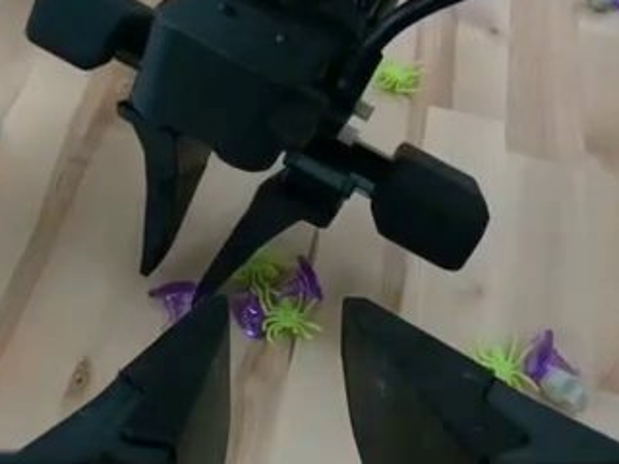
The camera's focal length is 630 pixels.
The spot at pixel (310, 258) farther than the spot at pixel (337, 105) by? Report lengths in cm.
9.6 centimeters

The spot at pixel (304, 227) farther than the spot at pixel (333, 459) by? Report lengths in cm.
5.2 centimeters

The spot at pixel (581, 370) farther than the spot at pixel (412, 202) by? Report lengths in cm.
7.3 centimeters

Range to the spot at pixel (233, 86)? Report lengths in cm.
16.9 centimeters

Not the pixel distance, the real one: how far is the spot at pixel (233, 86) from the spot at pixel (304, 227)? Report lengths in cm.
14.5 centimeters

